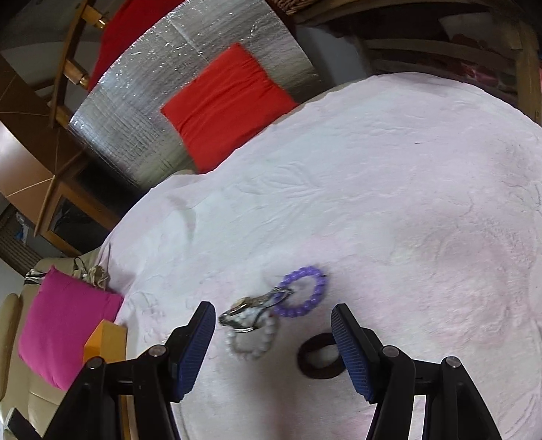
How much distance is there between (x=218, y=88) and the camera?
2.350 feet

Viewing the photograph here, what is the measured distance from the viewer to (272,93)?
27.25 inches

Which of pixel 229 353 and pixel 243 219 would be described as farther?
pixel 243 219

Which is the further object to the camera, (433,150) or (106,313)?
(106,313)

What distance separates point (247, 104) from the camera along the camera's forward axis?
2.290 ft

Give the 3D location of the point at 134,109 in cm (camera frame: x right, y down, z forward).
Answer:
(-57.3, -49.1, 76.9)

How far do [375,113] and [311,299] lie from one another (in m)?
0.345

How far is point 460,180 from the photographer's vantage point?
0.191 meters

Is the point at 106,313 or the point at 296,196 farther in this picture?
the point at 106,313

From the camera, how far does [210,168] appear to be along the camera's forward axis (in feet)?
2.457

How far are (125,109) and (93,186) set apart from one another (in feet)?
1.234

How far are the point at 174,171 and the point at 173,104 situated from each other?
34.4 centimetres

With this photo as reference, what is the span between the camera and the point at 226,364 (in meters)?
0.221

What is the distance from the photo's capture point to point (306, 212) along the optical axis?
0.292m

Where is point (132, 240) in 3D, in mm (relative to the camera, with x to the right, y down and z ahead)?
(-418, 51, 601)

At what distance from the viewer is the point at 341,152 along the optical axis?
0.334 m

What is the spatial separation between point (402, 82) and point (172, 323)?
657 mm

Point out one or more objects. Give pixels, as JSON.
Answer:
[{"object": "white bracelet", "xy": [253, 342]}]
